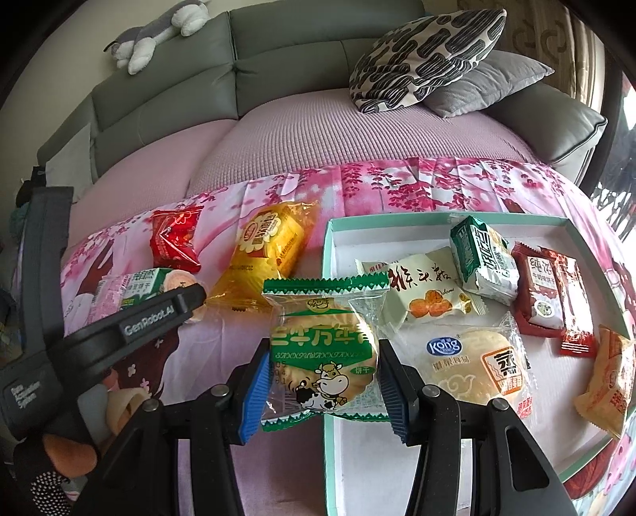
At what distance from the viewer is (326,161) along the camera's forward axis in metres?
0.325

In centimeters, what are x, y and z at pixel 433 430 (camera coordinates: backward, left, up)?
(-5.7, -3.2, -4.4)

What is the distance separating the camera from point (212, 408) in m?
0.066

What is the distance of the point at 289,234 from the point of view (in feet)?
0.617

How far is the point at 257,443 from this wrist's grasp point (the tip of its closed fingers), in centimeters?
8.3

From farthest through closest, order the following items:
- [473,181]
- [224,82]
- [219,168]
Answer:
[224,82] > [219,168] > [473,181]

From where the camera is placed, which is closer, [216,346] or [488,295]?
[488,295]

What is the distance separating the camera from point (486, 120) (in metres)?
0.369

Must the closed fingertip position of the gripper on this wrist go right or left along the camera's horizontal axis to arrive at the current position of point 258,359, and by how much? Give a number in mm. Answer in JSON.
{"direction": "left", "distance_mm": 28}

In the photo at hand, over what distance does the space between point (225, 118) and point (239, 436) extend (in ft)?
3.132

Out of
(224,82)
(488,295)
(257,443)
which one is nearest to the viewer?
(257,443)

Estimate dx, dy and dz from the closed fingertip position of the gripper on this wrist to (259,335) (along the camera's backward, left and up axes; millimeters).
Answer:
(-48, 48, -5)

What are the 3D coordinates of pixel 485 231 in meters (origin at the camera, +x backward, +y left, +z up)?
(-0.163, -0.131, 0.039)

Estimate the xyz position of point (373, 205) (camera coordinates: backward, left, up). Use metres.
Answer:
(-0.244, -0.054, 0.079)

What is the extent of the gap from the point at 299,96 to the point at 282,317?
75.9 centimetres

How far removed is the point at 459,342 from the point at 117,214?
61.8 cm

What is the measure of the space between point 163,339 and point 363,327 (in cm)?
18.3

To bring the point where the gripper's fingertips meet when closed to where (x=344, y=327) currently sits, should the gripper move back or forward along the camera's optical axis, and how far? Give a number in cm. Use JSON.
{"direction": "back", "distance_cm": 2.2}

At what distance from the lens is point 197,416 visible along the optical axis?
0.061 m

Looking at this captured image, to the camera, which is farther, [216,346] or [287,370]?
[216,346]

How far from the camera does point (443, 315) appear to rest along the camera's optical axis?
151 millimetres

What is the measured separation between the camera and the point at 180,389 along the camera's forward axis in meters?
0.156

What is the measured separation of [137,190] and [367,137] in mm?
512

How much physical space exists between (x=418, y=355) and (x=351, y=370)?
0.035 meters

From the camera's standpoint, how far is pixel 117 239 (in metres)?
0.287

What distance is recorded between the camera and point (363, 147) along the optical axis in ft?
1.087
